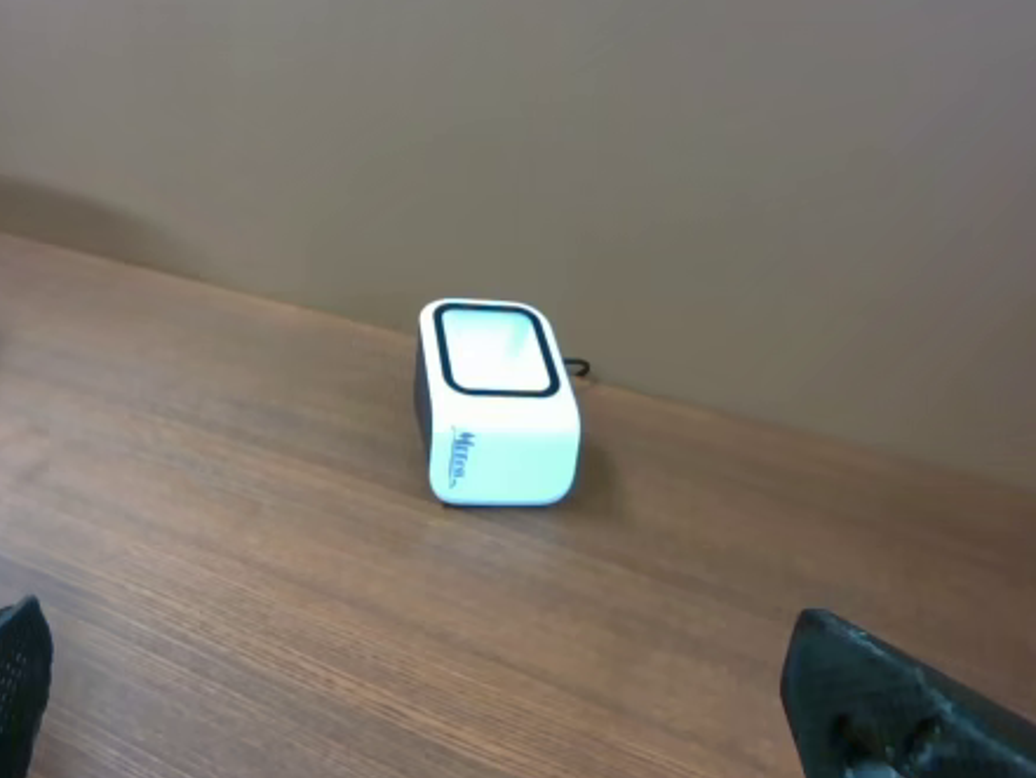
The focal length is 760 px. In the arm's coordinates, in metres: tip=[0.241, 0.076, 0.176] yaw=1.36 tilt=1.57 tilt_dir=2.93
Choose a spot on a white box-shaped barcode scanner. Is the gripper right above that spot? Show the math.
White box-shaped barcode scanner: at (496, 403)
Spot straight below the gripper: below the picture
Offset right in the picture ≈ 0.059 m
Offset up in the picture ≈ 0.326 m
Picture right, in the arm's axes = (cos(yaw), sin(yaw)) = (cos(1.36), sin(1.36)) = (0.209, 0.978)
Picture up, in the arm's axes = (-sin(yaw), cos(yaw)) = (-0.978, 0.209)
Move = offset right × picture right + offset up × picture up = 0.059 × (0.209, 0.978) + 0.326 × (-0.978, 0.209) = (-0.306, 0.126) m
New position = tip + move = (0.241, 0.076) + (-0.306, 0.126) = (-0.065, 0.202) m
Length of the move = √((-0.306)² + 0.126²) = 0.331 m
Lined up (within 0.02 m)? 0.331 ≥ 0.02, so no
